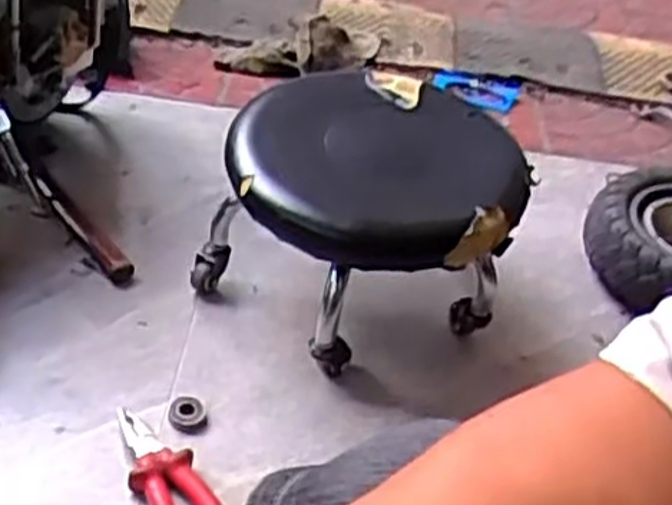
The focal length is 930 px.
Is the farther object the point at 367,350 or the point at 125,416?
the point at 367,350

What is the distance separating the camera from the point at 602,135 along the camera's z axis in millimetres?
1566

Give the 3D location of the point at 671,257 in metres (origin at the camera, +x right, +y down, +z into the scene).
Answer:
(0.389, 0.010, 1.164)

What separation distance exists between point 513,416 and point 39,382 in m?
0.738

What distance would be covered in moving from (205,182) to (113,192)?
12.6 cm

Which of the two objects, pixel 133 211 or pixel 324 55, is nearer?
pixel 133 211

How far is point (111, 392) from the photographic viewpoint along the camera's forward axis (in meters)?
0.959

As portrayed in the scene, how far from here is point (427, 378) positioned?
106.3cm

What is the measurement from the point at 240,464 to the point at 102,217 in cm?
41.1

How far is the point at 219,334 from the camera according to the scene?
3.419 feet

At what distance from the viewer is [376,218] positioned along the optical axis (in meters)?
0.948

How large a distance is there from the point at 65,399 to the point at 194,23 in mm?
940

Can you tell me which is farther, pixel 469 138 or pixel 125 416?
pixel 469 138

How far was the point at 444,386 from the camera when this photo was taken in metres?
1.054

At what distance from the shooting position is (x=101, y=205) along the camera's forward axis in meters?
1.185

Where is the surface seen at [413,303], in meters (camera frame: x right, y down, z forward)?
(0.087, 0.060, 1.092)

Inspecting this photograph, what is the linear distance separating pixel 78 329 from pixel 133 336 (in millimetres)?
67

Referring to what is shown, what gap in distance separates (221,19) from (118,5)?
279 mm

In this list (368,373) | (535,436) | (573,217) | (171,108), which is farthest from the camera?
(171,108)

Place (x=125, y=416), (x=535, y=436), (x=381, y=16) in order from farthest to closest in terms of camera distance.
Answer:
(x=381, y=16) > (x=125, y=416) > (x=535, y=436)

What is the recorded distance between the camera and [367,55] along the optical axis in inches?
65.27

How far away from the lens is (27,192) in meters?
1.185

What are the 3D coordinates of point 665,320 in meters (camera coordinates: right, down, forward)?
(0.118, 0.026, 0.356)
